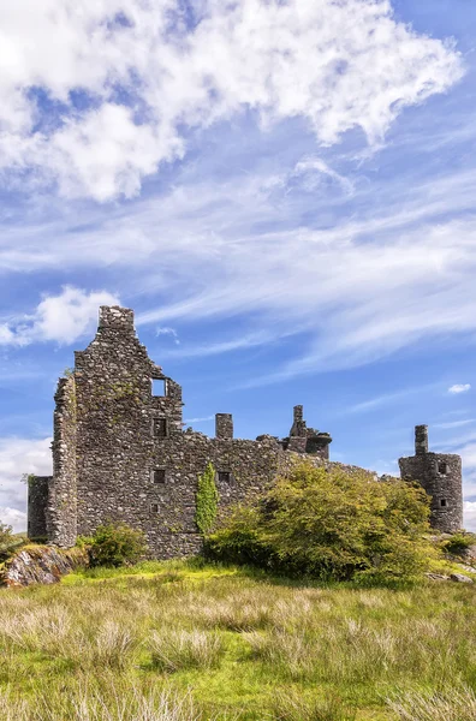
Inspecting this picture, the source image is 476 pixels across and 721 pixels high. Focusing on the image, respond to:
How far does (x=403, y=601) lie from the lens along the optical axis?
599 inches

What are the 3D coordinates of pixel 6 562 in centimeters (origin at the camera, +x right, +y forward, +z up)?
(-751, 1911, -657)

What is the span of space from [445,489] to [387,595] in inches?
1188

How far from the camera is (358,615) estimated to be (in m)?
12.1

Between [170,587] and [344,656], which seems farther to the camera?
[170,587]

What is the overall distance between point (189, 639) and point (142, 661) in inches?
27.9

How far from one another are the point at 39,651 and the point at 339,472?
63.5 feet

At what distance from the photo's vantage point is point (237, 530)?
2600cm

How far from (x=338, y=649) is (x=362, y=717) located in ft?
6.44

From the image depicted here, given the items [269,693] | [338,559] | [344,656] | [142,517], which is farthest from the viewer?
[142,517]

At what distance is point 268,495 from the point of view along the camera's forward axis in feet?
89.7

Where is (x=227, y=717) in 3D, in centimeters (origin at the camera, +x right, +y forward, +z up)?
(-11, 621, -377)

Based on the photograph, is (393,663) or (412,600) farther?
(412,600)

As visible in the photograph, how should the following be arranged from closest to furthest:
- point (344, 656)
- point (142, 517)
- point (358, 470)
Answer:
1. point (344, 656)
2. point (142, 517)
3. point (358, 470)

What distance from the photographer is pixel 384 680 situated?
23.8 ft

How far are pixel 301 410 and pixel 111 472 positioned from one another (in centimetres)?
2047

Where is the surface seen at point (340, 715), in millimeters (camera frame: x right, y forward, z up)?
(1070, 6133, -3699)

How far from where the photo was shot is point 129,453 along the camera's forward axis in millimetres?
27516

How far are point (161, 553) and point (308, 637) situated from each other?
19.0 m

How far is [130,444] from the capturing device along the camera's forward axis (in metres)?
27.6

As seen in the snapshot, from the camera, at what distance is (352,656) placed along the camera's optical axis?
798 centimetres

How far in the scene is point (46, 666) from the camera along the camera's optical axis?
8016mm

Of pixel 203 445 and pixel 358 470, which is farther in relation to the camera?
pixel 358 470
